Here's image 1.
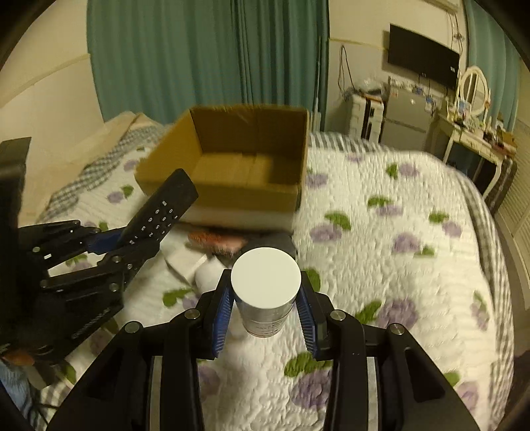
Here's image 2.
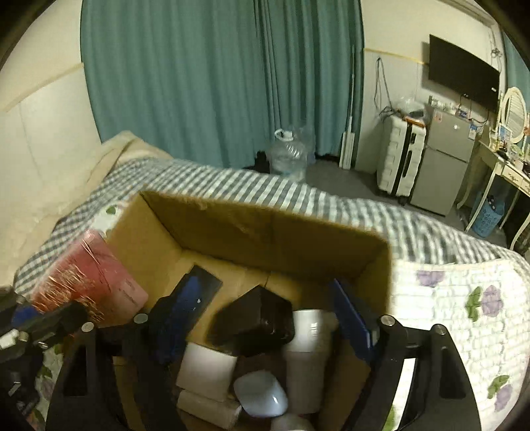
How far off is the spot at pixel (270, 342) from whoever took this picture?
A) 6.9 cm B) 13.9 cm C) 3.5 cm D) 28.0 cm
B

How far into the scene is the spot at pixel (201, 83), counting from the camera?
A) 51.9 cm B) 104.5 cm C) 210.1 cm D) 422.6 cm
B

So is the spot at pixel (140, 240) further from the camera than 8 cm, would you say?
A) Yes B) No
A

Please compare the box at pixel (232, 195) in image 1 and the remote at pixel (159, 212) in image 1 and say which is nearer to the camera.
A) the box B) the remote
B

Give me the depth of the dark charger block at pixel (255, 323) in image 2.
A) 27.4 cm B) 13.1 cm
B

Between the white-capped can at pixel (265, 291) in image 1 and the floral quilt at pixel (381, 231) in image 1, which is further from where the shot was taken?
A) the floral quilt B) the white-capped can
A

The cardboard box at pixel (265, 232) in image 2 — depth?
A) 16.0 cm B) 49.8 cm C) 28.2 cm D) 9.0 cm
A

